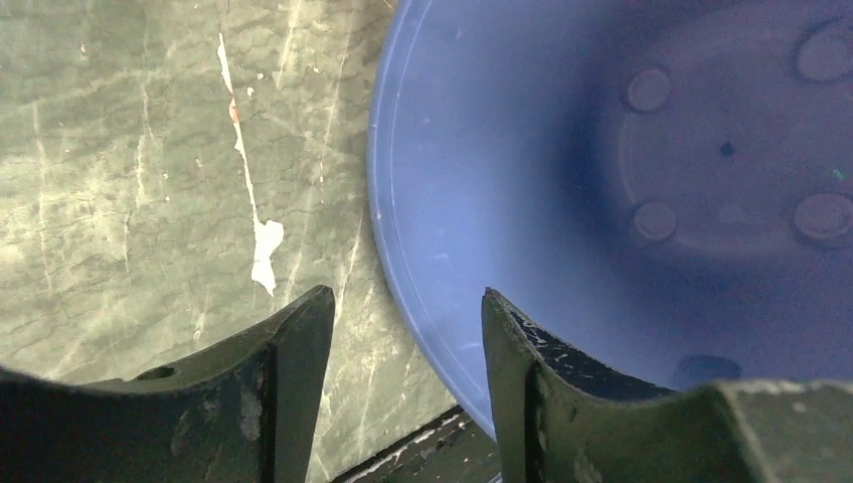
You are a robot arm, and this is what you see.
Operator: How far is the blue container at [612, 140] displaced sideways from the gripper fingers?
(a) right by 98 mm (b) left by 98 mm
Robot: a
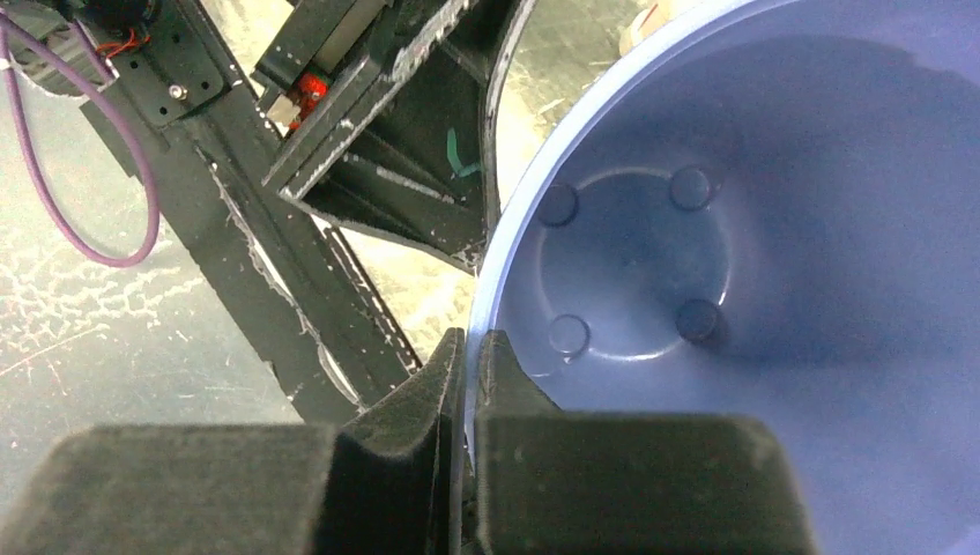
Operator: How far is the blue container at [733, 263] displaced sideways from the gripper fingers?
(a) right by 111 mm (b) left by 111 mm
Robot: a
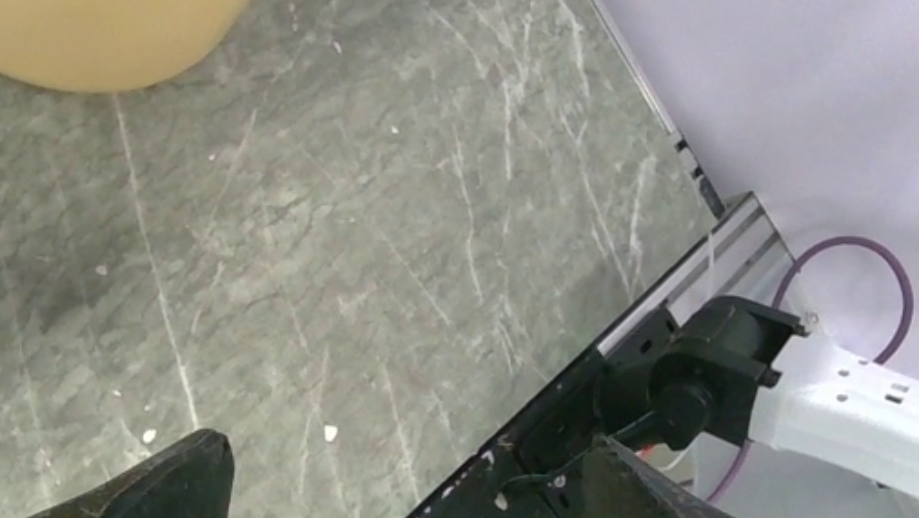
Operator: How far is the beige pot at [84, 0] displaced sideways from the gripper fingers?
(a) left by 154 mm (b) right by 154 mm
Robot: a
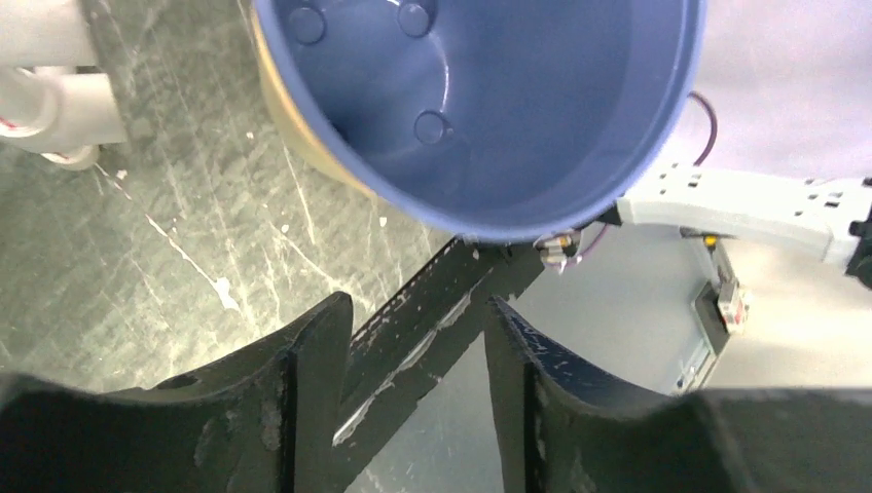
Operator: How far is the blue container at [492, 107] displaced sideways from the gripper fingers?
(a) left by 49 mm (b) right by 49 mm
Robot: b
